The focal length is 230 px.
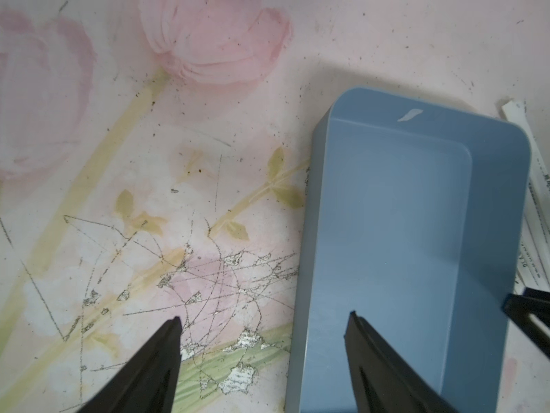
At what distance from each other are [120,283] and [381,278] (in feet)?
0.698

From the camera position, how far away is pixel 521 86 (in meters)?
0.265

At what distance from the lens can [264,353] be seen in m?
0.190

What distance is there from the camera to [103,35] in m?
0.151

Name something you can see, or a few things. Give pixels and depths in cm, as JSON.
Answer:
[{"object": "scratched worktop", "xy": [118, 178], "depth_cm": 15.7}, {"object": "storage box", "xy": [400, 232], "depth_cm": 21.8}]

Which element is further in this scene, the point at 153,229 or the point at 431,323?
the point at 431,323

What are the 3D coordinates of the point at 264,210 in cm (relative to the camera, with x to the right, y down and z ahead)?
(-0.9, 0.3, 18.6)

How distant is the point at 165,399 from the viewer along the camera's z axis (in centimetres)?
8.2

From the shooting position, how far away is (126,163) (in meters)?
0.158

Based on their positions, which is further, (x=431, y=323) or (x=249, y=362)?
(x=431, y=323)

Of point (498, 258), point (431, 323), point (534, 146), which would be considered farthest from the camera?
point (534, 146)

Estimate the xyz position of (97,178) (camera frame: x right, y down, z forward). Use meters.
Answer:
(-0.123, -0.018, 0.154)

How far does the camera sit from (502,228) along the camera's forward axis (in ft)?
0.689

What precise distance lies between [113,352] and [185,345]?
0.160 feet

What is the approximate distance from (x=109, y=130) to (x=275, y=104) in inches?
4.84

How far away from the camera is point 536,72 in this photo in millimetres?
271

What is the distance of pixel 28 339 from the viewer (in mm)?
146

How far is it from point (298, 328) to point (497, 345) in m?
0.172
